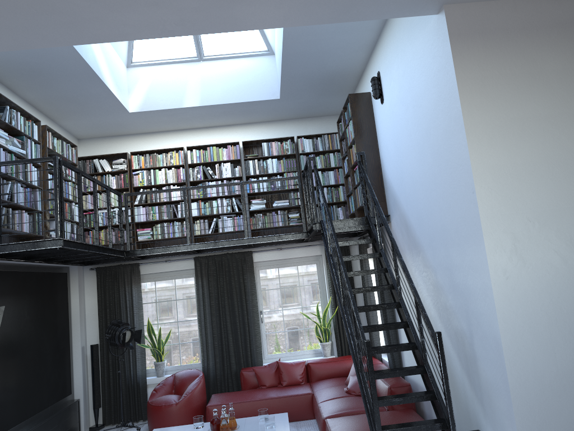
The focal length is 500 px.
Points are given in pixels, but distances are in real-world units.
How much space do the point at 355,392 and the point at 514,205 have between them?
358cm

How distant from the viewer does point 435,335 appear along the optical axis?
388 cm

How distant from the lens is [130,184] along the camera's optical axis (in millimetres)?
7948

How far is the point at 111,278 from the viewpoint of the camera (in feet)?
25.7

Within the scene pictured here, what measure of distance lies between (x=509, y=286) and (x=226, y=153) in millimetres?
5389

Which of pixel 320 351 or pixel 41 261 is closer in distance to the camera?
pixel 41 261

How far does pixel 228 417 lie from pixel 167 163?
13.1ft

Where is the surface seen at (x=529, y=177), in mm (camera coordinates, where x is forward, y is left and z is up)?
(3628, -1771, 131)

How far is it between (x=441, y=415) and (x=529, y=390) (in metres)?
0.84

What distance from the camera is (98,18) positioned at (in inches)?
138

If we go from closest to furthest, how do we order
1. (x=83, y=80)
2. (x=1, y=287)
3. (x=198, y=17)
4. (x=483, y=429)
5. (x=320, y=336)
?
(x=198, y=17) → (x=483, y=429) → (x=1, y=287) → (x=83, y=80) → (x=320, y=336)

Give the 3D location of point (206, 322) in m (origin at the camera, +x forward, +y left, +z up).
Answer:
(7.72, 1.25, -1.97)

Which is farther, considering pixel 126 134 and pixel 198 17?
pixel 126 134

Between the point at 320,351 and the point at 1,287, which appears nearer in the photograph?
the point at 1,287

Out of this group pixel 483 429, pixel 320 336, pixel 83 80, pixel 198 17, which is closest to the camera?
pixel 198 17

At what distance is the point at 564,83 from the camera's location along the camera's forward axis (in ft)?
12.3

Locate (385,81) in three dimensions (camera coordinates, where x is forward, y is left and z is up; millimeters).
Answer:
(5685, -1132, 1302)

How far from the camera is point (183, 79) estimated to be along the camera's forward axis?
24.3ft

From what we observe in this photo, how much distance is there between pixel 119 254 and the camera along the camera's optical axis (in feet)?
22.4

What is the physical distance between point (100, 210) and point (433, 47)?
5751 mm

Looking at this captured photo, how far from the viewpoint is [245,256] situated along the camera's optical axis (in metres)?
7.94

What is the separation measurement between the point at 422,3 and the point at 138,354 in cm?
639

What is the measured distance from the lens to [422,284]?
5071 mm
